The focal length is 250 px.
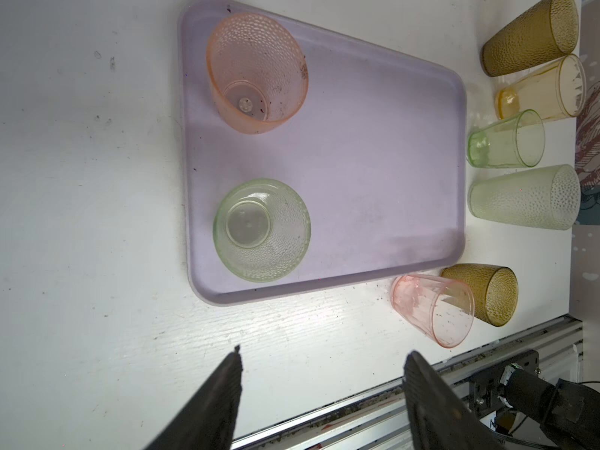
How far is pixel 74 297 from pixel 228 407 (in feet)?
0.694

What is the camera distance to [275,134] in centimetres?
27.1

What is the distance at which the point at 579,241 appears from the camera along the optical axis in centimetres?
54.8

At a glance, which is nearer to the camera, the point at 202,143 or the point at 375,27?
the point at 202,143

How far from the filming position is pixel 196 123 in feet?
0.801

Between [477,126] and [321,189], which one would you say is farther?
[477,126]

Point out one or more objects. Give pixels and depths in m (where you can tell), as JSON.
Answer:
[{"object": "dimpled pink glass", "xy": [255, 74]}, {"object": "smooth pink glass", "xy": [435, 308]}, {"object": "pale green glass", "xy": [262, 230]}, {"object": "counter", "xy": [80, 195], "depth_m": 0.222}, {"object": "tray", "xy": [372, 175], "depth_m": 0.317}]

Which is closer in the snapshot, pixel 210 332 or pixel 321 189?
pixel 210 332

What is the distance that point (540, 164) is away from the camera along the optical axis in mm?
458

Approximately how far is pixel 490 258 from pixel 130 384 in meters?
0.521

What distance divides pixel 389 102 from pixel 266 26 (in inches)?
7.59

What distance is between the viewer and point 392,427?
35.1 centimetres

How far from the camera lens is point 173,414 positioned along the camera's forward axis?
0.842 ft

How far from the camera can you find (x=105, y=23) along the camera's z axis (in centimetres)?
21.9

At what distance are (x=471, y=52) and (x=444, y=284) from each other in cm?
35.1

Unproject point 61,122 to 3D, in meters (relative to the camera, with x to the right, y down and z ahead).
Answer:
(-0.186, -0.076, 0.215)

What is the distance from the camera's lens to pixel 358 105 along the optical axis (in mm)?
303

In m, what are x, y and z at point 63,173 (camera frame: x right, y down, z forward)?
(-0.186, -0.038, 0.217)
